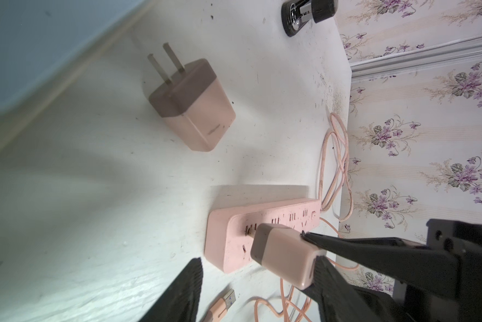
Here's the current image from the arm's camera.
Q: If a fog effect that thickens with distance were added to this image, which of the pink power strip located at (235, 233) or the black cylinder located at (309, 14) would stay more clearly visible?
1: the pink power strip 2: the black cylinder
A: 1
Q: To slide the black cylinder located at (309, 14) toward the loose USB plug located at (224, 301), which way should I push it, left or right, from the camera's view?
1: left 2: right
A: 1
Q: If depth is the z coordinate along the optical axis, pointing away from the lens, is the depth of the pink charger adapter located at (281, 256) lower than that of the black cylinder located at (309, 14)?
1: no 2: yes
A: 2
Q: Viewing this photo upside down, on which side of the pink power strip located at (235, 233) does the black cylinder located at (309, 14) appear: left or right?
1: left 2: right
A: 1
